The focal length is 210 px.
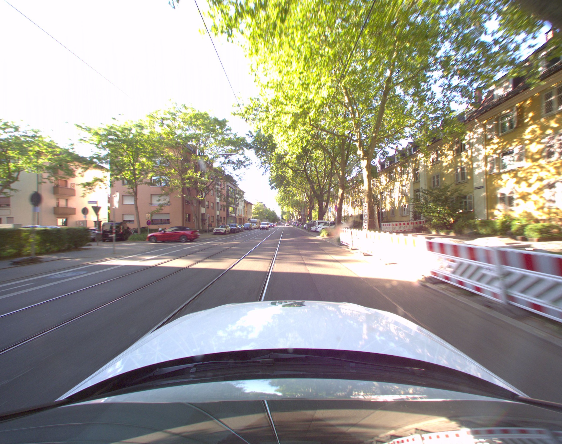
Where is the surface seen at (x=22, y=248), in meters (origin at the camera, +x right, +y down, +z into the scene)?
(-12.56, 1.29, 10.07)

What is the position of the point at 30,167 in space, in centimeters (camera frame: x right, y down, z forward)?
(-2955, -608, 2437)

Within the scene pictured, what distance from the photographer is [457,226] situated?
16899 mm

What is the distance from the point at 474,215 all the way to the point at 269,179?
2947 cm

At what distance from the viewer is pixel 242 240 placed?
19.2 m

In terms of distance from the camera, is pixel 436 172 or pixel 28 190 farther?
pixel 28 190

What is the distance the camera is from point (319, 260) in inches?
334

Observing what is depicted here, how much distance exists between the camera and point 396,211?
33.3 m

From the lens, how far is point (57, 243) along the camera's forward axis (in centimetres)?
1164

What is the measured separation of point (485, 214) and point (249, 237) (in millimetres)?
22113

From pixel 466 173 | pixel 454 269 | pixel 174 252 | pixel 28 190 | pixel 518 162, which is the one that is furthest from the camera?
pixel 28 190

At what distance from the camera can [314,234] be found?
28.0 meters

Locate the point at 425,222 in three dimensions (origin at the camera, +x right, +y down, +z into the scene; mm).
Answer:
(14835, 157, 22215)

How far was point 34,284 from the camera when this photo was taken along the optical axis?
583 cm

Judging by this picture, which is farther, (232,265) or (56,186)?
(56,186)

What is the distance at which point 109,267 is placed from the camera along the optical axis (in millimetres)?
7896

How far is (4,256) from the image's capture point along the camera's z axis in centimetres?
961

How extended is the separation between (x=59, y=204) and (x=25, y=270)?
33.8 meters

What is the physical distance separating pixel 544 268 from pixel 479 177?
21003 mm

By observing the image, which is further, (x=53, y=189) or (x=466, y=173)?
(x=53, y=189)

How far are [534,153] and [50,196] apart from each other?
52.6m

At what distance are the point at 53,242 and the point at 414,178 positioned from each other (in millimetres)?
35207

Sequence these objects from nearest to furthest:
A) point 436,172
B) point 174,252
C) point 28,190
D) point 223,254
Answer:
point 223,254, point 174,252, point 436,172, point 28,190
